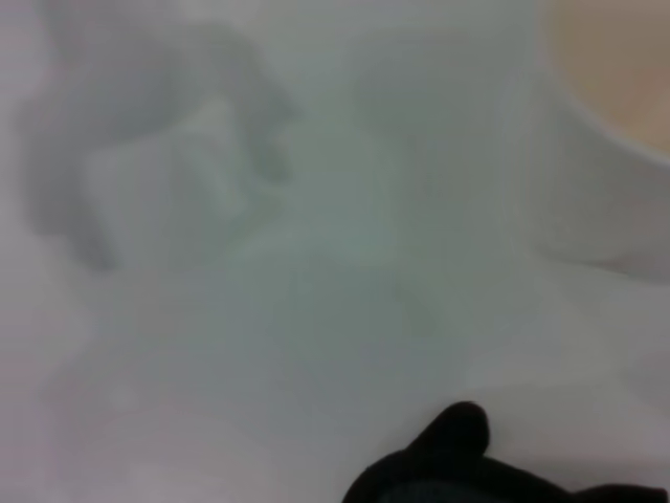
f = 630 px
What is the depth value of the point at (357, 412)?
Somewhere near 22 cm.
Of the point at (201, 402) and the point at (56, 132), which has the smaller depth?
Should be the point at (201, 402).
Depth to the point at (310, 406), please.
Looks like 22 cm.
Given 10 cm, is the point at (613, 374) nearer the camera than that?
No.
